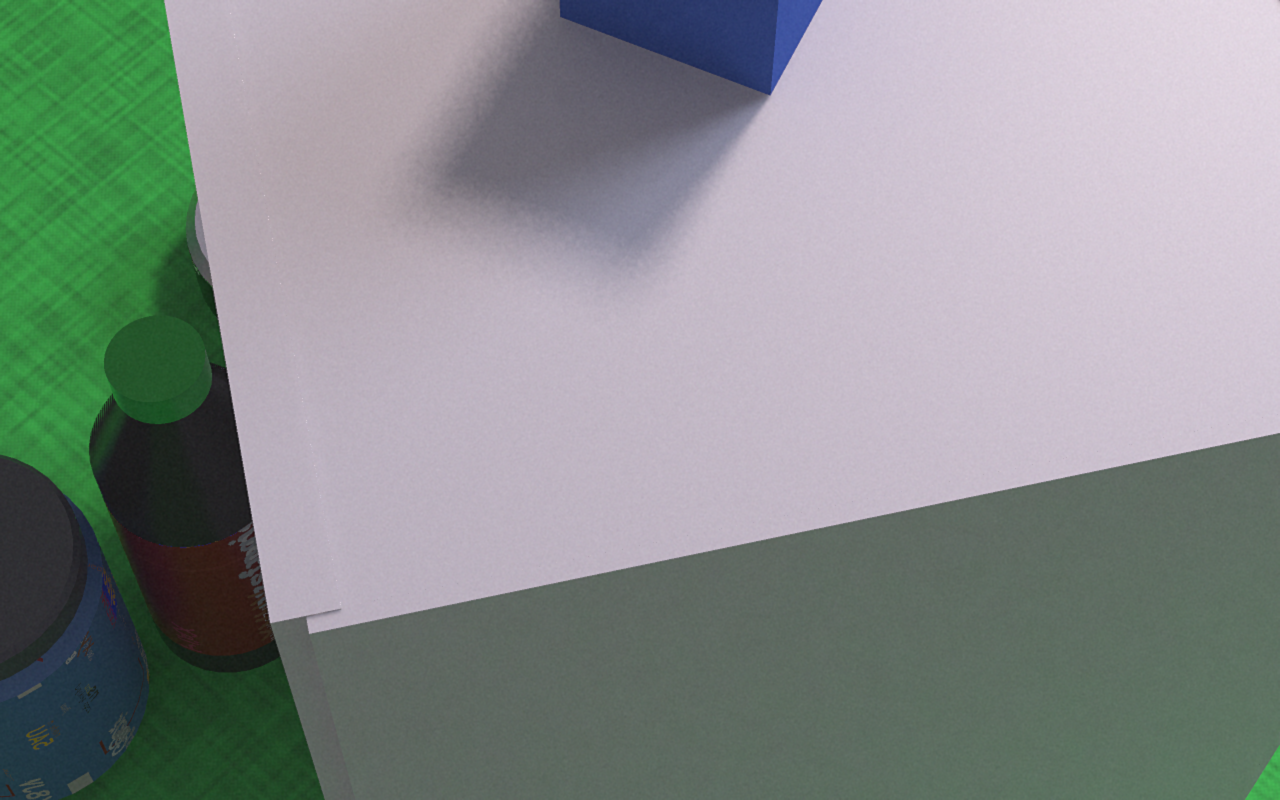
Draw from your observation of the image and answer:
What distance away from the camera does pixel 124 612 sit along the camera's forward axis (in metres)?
0.799

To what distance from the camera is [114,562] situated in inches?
34.05

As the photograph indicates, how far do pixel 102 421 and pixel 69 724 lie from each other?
104 millimetres

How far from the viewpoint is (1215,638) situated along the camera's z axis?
0.554 metres

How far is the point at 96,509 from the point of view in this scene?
34.46 inches

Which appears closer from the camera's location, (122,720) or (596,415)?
(596,415)

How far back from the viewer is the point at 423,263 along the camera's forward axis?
1.587 ft

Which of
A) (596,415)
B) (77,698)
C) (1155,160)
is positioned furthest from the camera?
(77,698)

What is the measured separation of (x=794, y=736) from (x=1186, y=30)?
0.178 m

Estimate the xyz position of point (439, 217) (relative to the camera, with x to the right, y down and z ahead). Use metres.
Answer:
(-0.041, -0.037, 0.489)

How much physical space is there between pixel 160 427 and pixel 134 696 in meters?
0.132

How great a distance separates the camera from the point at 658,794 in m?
0.559

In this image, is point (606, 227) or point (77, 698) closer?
point (606, 227)

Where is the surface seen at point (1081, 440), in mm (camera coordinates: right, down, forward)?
(85, 8, 464)

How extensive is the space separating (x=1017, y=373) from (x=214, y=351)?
1.628ft

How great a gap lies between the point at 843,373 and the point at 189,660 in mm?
430

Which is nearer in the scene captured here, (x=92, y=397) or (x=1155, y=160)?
(x=1155, y=160)

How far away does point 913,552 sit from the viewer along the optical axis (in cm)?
47.4

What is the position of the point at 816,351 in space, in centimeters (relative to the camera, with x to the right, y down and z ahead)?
(3.5, -1.0, 47.4)

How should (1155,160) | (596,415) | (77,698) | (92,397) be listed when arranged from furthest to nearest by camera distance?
(92,397) → (77,698) → (1155,160) → (596,415)

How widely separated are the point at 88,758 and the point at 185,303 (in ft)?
0.640

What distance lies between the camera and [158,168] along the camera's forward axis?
950mm

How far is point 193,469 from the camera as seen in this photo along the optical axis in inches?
28.88
